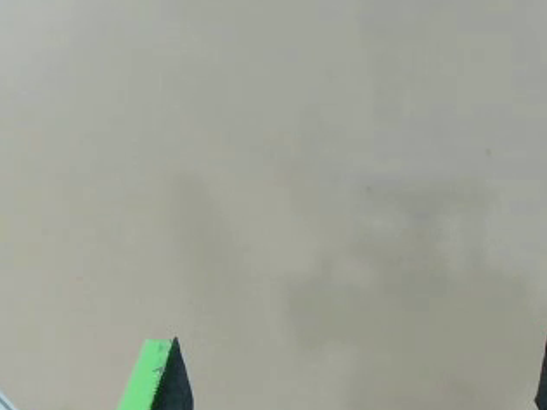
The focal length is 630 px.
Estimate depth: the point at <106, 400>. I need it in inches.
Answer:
18.6 in.
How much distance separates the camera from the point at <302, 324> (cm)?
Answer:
44.5 cm.
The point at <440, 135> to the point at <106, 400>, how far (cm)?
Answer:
32.7 cm.
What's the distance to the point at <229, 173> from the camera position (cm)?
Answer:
46.5 cm.
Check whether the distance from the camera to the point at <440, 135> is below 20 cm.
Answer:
No.
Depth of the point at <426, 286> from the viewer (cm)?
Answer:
42.8 cm.
